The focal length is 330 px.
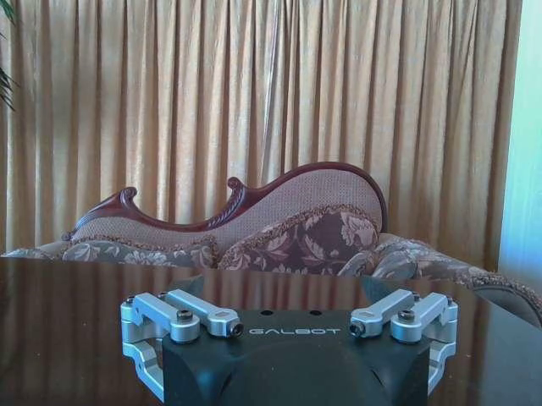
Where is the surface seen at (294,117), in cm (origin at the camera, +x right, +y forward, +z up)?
(18.7, 227.2, 60.6)

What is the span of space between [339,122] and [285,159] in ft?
1.477

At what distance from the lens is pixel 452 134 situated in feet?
7.479

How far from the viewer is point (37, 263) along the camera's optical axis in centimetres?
55.7

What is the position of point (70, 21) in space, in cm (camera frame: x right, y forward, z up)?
(-132.2, 221.2, 124.2)

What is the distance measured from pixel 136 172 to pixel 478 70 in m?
2.458

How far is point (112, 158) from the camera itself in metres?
2.294

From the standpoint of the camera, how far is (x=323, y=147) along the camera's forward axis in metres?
2.307

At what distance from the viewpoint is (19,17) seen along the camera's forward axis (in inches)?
86.87

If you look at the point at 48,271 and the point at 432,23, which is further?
the point at 432,23

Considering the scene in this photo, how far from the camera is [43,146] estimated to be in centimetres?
226.9

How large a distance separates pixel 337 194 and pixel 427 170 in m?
0.995

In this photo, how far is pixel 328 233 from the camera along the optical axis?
4.817 ft

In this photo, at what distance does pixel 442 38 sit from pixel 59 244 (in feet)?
8.776

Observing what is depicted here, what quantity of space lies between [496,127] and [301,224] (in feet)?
5.612

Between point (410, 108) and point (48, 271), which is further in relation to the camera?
point (410, 108)

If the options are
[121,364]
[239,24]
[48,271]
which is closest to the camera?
[121,364]

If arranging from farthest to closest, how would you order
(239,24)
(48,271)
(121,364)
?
1. (239,24)
2. (48,271)
3. (121,364)

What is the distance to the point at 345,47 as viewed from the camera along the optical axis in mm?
2253

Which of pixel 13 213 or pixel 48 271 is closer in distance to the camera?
pixel 48 271

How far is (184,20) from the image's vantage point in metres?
2.213

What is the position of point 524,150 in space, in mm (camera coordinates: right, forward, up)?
(1372, 1747, 290)

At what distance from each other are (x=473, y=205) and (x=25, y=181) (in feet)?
10.274
